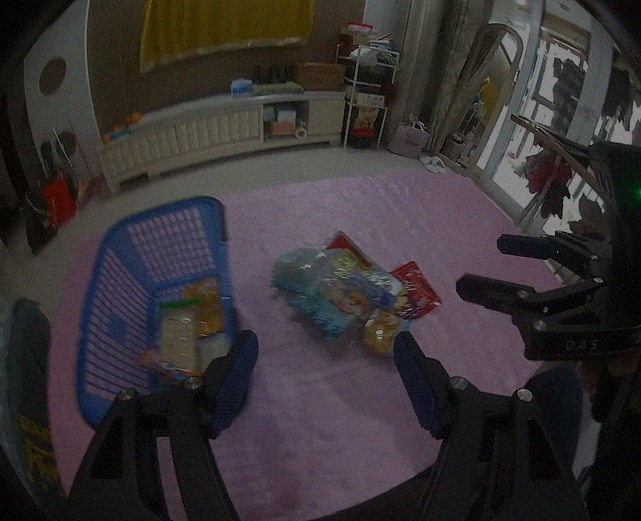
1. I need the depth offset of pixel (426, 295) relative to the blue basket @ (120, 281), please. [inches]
about 4.4 inches
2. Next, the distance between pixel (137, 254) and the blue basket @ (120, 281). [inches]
about 2.0 inches
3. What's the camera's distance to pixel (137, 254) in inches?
about 10.9 inches
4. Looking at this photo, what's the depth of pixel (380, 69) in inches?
about 49.2 inches
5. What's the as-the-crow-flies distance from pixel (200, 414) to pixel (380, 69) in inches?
about 74.9 inches
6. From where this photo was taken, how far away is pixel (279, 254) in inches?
about 15.5 inches
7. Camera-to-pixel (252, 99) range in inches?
about 46.1 inches
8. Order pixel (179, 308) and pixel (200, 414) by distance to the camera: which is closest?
pixel (200, 414)
